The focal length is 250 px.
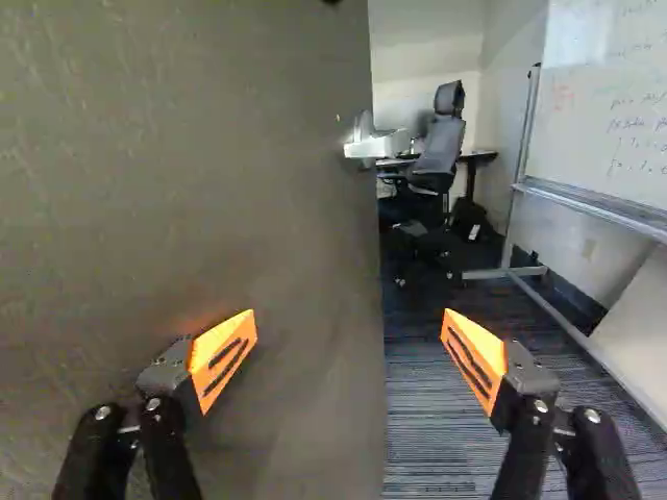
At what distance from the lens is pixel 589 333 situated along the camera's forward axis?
1.211m

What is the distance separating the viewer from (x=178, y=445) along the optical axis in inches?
3.50

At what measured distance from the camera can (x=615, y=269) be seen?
3.815ft

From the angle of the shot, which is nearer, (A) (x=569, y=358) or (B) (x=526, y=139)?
(A) (x=569, y=358)

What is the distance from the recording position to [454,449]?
0.856m

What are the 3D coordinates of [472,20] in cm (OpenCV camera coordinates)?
(118.2, -218.5, 218.8)

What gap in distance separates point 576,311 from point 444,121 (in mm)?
1406

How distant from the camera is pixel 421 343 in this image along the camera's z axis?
130.1 cm

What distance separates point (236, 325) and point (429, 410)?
108.0 cm

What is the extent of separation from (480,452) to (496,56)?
2814 mm

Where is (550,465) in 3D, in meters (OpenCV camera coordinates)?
(0.673, 0.659, 0.772)

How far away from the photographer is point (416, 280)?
1.852 m

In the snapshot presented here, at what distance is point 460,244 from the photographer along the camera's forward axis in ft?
7.674

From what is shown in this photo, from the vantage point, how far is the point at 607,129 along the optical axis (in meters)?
0.871

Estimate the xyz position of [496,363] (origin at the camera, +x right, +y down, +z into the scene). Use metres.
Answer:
(0.077, 0.051, 0.123)

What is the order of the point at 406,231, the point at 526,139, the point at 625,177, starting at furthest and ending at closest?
the point at 406,231
the point at 526,139
the point at 625,177

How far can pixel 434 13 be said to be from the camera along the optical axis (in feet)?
7.164

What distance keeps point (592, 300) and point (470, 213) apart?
1.277 metres

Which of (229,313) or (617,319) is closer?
(229,313)

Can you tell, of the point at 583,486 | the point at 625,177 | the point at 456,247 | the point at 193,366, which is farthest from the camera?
the point at 456,247

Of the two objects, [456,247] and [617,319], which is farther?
[456,247]

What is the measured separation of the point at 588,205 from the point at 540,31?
144.3 centimetres

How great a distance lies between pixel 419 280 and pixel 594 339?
3.161ft
